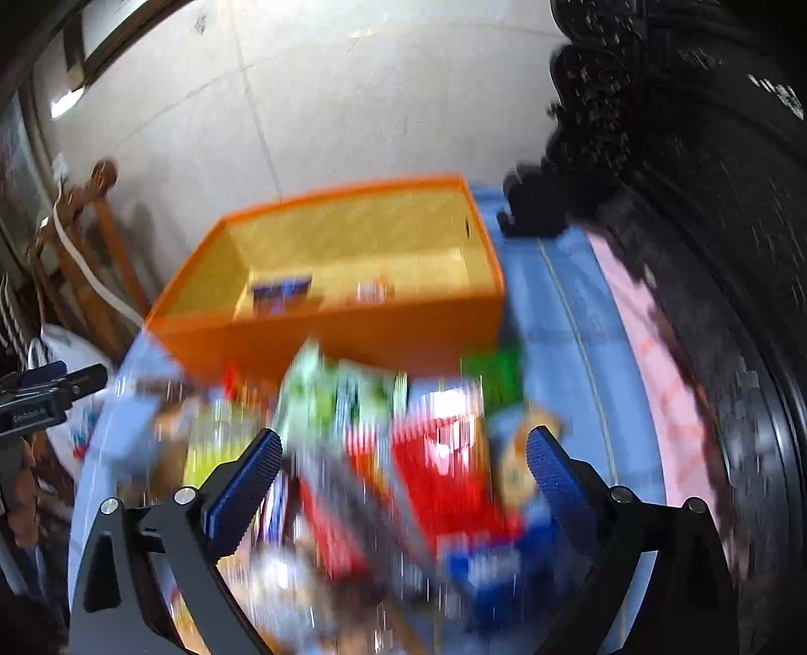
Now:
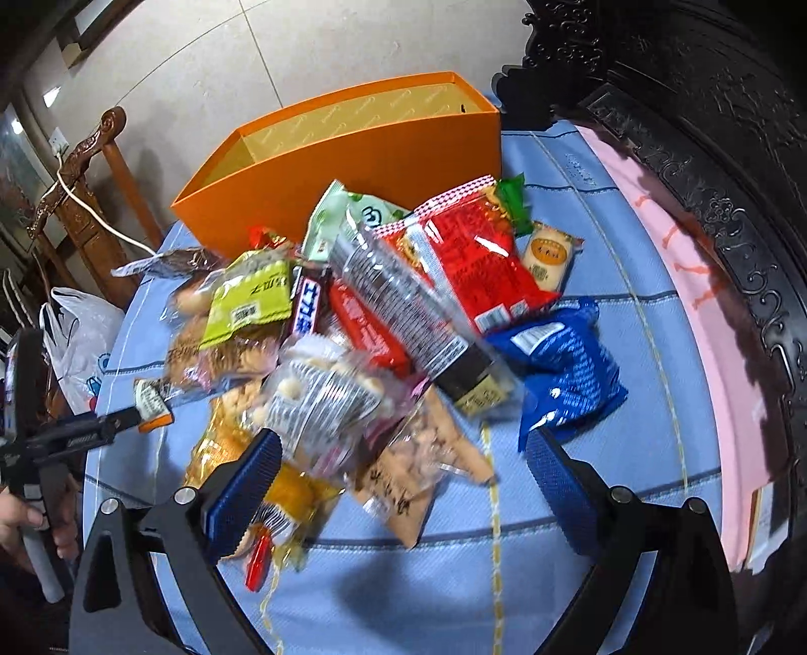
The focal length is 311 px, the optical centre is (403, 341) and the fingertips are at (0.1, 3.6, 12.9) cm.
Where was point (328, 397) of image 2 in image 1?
[293, 618]
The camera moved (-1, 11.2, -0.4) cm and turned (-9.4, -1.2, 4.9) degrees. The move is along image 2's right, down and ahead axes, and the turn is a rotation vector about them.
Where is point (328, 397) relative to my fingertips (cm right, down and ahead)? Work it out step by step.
Same point in image 1: (293, 618)
Lens distortion: too large to triangulate
Depth by eye ≈ 14.1 cm
Right of the camera = (x - centre x) × depth / focal length = (328 - 403) × 14.1 / 311 = -3.4 cm
Down from the camera = (y - centre y) × depth / focal length = (397 - 341) × 14.1 / 311 = 2.5 cm
Offset = (right, down, depth) - fingertips = (-3.4, 2.5, 14.1) - (0.1, 3.6, 12.9) = (-3.5, -1.1, 1.2) cm
Would closing now pinch that exact spot? maybe
